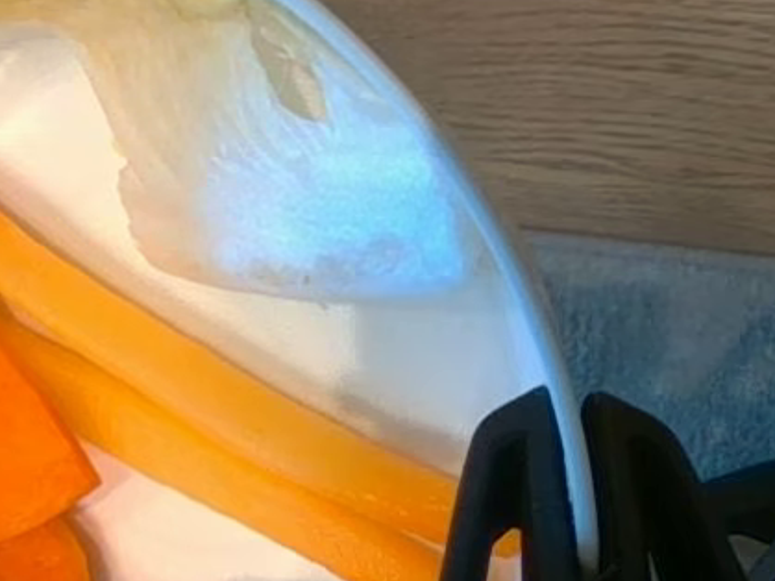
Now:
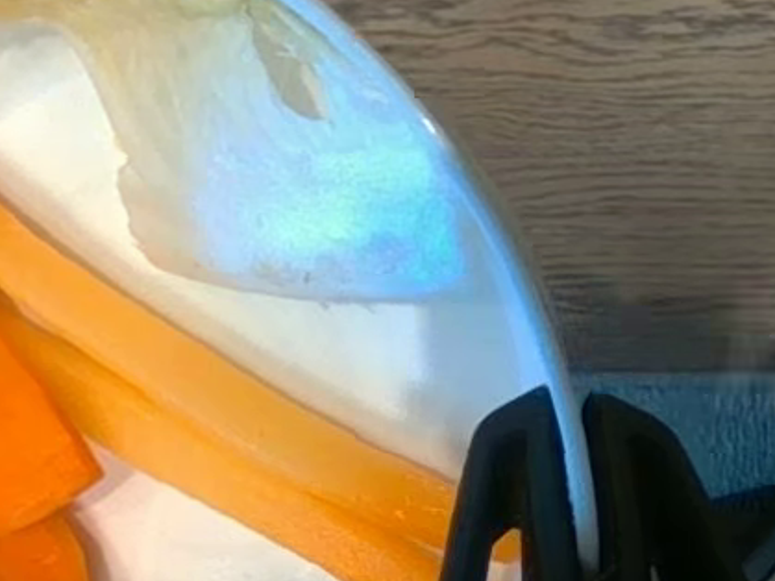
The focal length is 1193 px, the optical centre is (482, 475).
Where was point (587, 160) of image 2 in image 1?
[658, 10]
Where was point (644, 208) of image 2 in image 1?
[710, 70]
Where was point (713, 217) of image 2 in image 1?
out of view
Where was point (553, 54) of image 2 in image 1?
out of view
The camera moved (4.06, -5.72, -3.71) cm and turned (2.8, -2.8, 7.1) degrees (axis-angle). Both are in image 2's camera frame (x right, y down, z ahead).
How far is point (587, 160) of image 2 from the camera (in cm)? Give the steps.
In image 1: (658, 10)
Lens distortion: small
Corrected for the turn = (658, 10) rotated by (-2.8, 2.8, -7.1) degrees = (659, 51)
Shift in y = 51 - 160 = -109 px
Pixels from centre = 51 - 475 = -424 px
Depth = (focal length · move down - pixels from centre · move ahead) / shift = (1193 · (-5.72) - (-424) · (-3.71)) / (-109) = (-6823.96 - 1573.04) / (-109) = -8397 / (-109) = 77.0 cm
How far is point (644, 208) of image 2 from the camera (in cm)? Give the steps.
In image 1: (710, 70)
Lens distortion: small
Corrected for the turn = (710, 70) rotated by (-2.8, 2.8, -7.1) degrees = (719, 102)
Shift in y = 102 - 208 = -106 px
Pixels from centre = 102 - 475 = -373 px
Depth = (focal length · move down - pixels from centre · move ahead) / shift = (1193 · (-5.72) - (-373) · (-3.71)) / (-106) = (-6823.96 - 1383.83) / (-106) = -8207.79 / (-106) = 77.4 cm
